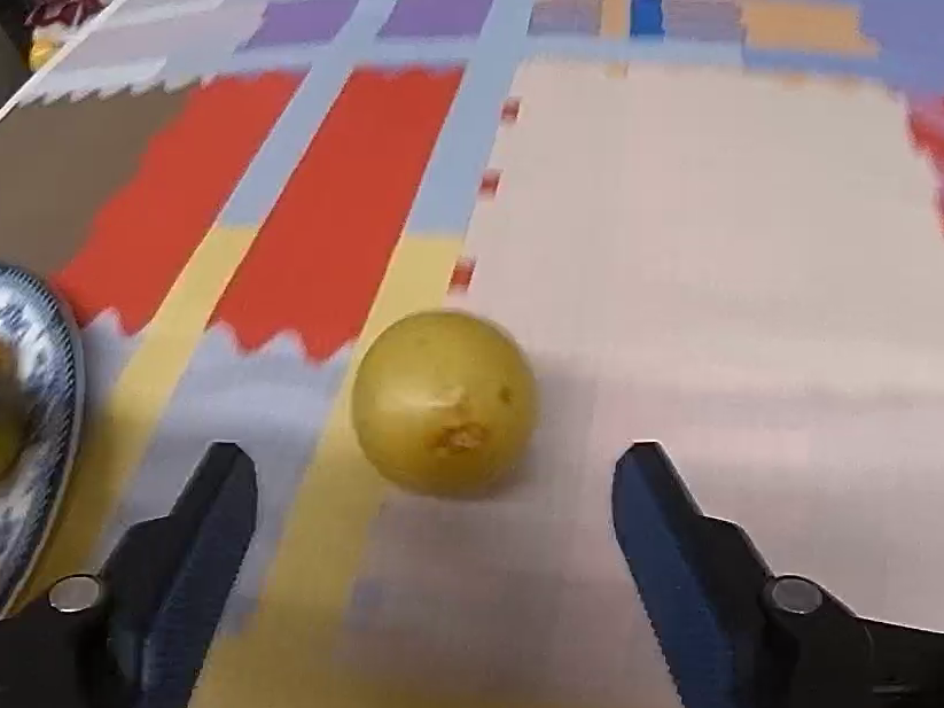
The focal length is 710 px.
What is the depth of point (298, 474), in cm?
20.4
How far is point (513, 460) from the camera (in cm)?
17.8
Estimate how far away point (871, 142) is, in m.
0.261
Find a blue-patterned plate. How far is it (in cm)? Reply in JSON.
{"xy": [6, 523], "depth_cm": 19.2}
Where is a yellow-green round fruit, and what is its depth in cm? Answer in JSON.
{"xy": [445, 394], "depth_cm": 16.9}
